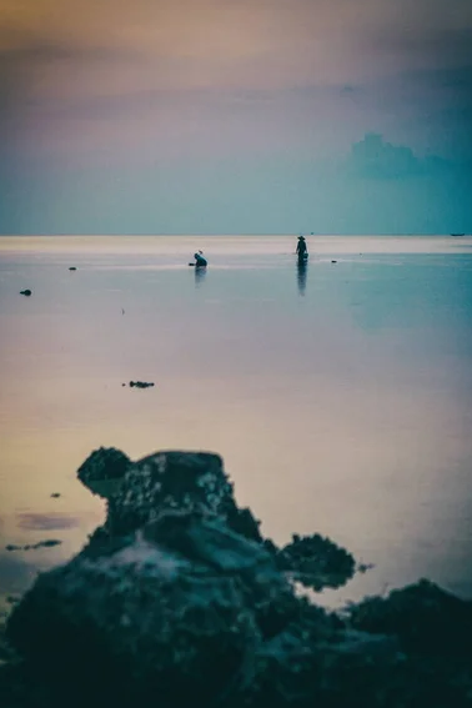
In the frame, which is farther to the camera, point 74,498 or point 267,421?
point 267,421

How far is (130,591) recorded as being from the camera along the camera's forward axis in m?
7.37

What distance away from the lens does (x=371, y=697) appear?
7.19 m

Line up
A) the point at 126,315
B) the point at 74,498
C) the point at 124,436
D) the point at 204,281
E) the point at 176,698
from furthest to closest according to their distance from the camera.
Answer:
1. the point at 204,281
2. the point at 126,315
3. the point at 124,436
4. the point at 74,498
5. the point at 176,698

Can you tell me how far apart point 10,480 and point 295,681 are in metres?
6.22

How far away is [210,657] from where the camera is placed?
7155 mm

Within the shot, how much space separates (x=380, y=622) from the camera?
8.07 metres

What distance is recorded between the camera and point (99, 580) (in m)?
7.55

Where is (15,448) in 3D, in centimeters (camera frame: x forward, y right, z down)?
(1442, -300, 129)

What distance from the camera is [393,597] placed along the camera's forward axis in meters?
8.17

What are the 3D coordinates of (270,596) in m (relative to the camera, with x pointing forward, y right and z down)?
(7.86, 0.25, 1.80)

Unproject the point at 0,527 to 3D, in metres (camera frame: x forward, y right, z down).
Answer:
(10.71, -2.38, 1.75)

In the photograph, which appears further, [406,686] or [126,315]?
[126,315]

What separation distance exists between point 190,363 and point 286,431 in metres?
8.56

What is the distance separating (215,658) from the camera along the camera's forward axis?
718 centimetres

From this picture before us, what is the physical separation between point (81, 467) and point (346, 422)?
5051mm

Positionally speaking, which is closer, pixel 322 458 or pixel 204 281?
pixel 322 458

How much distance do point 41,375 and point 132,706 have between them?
15419 millimetres

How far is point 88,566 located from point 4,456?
6.49 meters

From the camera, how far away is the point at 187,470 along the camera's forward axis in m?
9.16

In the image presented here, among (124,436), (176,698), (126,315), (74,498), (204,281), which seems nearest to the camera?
(176,698)

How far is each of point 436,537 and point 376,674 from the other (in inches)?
130

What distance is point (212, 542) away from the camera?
8106mm
